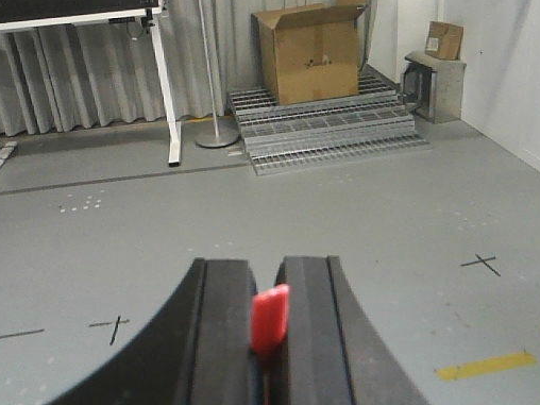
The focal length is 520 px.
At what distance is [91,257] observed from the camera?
2122 millimetres

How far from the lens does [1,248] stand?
2.244 meters

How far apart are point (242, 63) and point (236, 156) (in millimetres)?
878

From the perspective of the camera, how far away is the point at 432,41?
307.3 centimetres

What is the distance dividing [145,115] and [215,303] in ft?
11.406

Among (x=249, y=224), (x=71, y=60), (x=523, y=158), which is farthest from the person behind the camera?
(x=71, y=60)

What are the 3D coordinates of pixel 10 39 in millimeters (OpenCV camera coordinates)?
(-1548, -970, 3074)

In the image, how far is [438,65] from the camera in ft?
9.706

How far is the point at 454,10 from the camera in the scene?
300.3cm

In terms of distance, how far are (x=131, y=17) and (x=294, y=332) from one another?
2663mm

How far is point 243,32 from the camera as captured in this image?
335.2 cm

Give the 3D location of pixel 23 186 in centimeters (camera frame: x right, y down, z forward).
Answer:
(-128.8, -8.5, 276.1)

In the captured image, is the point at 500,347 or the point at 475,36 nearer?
the point at 500,347

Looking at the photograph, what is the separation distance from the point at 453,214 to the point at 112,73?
7.280 feet

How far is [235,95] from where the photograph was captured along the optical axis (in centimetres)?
328.0

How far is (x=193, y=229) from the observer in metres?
2.257

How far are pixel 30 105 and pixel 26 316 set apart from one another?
1.891 m

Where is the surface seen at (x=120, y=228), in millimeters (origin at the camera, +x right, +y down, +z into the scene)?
(-653, 110, 2312)

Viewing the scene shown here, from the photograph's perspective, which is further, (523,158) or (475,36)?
(475,36)

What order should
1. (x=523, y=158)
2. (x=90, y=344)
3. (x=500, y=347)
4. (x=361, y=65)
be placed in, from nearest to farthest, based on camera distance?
1. (x=500, y=347)
2. (x=90, y=344)
3. (x=523, y=158)
4. (x=361, y=65)

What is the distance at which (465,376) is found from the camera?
1.481 metres

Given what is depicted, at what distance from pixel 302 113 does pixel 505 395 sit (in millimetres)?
1903

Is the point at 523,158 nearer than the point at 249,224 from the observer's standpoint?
No
